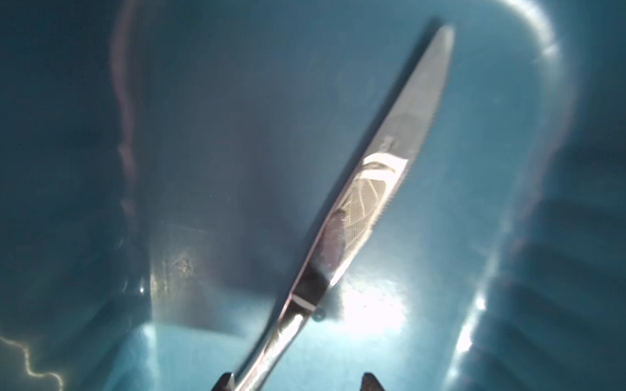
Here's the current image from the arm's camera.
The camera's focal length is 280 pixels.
<question>does the camera sit more than 50 mm from the teal tray at pixel [518, 3]
1. No
2. Yes</question>
<answer>2</answer>
<question>If I'm looking through this camera, how far away is the silver knife at pixel [382, 156]?
1. 94 mm
2. 188 mm
3. 47 mm
4. 375 mm</question>
<answer>1</answer>
<question>Estimate depth: pixel [155, 64].
1. 115 mm
2. 79 mm
3. 240 mm
4. 166 mm</question>
<answer>2</answer>
<question>Any idea how far pixel [128, 227] is from the silver knife at pixel [382, 156]?
1. 84 mm
2. 180 mm</question>
<answer>1</answer>
<question>How far does the camera sit from pixel [134, 118]?
1. 250 mm
2. 171 mm
3. 80 mm
4. 117 mm</question>
<answer>3</answer>
<question>i need the depth for pixel [396, 145]
1. 94 mm
2. 49 mm</question>
<answer>1</answer>
